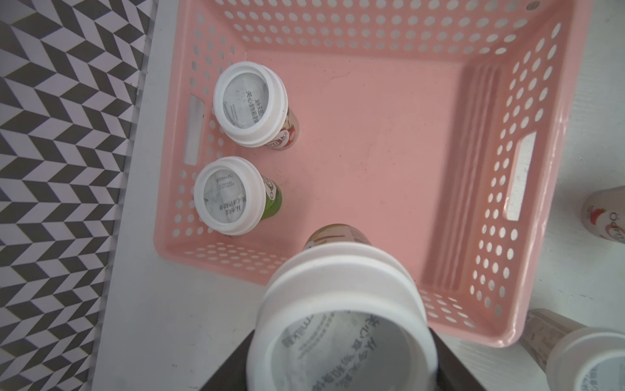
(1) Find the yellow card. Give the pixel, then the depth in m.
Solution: I can't spot any yellow card.
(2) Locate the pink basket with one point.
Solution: (371, 30)
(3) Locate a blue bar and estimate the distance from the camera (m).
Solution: I can't answer that: there isn't a blue bar in the photo.
